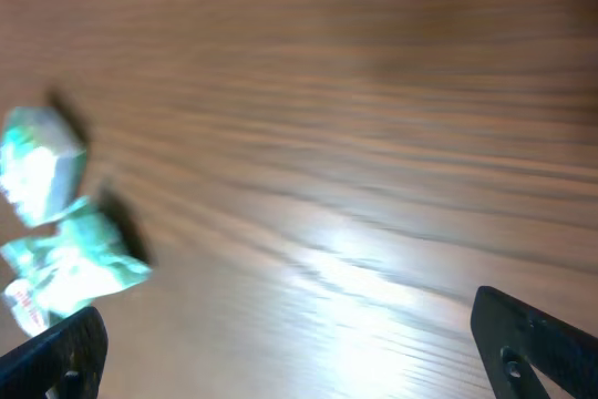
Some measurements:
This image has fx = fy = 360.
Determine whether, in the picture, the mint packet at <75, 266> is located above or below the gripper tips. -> above
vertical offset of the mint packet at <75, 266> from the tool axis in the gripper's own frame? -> down 3.0 in
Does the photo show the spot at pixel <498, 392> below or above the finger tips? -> below
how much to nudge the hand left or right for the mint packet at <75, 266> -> left 5.6 in
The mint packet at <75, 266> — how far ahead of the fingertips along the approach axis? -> 5.4 in
